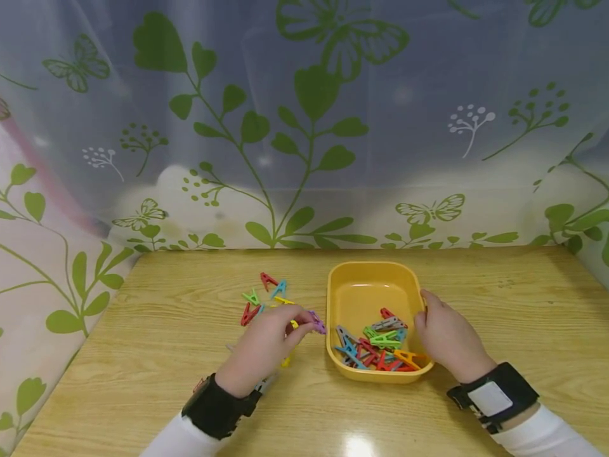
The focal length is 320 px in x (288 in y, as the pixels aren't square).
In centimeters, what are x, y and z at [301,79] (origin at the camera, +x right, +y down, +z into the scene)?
(-0.4, -23.2, 45.1)

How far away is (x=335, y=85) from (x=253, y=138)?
16.0 centimetres

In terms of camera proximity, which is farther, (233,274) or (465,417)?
(233,274)

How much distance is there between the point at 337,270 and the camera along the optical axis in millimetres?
636

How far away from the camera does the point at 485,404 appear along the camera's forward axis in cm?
39.7

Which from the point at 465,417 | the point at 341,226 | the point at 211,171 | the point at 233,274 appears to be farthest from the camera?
the point at 233,274

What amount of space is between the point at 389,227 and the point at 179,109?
452 mm

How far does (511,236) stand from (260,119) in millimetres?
534

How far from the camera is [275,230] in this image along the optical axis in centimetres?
68.5

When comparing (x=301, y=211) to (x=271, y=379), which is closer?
(x=271, y=379)

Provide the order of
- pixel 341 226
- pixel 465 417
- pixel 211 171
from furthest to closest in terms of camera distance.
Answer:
pixel 341 226
pixel 211 171
pixel 465 417

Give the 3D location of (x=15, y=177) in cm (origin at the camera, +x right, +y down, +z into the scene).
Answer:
(-50.1, -9.9, 52.5)

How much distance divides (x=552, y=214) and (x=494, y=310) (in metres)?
0.235

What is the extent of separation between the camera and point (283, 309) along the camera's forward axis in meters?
0.434

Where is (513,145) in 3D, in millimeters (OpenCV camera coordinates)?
(299, -133, 478)

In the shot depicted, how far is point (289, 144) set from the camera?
0.530 metres

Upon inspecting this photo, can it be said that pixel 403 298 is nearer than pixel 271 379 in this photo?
No

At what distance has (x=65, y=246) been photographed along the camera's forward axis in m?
0.552

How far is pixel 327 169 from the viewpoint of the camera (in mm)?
552

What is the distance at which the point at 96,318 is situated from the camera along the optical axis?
2.109 ft

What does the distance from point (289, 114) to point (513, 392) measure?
1.646 ft

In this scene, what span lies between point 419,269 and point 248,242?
38.3 cm

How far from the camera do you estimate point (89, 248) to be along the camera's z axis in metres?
0.618
